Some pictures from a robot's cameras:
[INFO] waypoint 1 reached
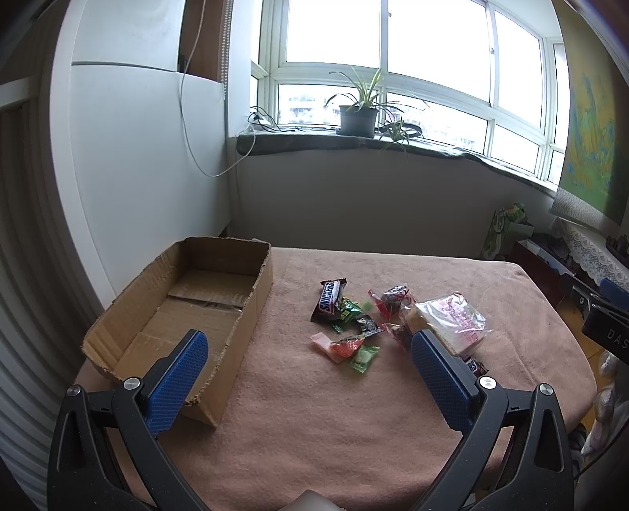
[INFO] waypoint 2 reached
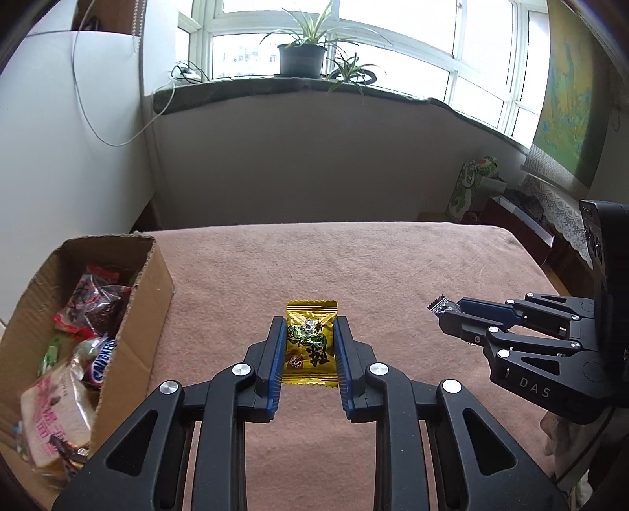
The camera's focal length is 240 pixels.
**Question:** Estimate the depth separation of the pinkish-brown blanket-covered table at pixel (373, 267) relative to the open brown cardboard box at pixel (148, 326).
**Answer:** 115 mm

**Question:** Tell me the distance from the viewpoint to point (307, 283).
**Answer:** 247 mm

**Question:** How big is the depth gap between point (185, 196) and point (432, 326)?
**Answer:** 463 mm

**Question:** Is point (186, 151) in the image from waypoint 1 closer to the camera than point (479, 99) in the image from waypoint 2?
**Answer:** yes

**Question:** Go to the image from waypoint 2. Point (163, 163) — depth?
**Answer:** 591 mm

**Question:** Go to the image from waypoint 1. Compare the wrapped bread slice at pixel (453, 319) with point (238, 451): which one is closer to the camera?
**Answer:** point (238, 451)

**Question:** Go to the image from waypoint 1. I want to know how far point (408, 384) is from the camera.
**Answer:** 230 mm

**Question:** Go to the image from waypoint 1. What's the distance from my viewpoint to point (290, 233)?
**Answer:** 921 mm

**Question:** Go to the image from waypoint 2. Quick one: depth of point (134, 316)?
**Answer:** 136 mm

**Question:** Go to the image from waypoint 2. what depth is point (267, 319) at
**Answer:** 211 mm

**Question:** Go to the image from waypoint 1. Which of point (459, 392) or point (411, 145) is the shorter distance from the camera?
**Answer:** point (459, 392)

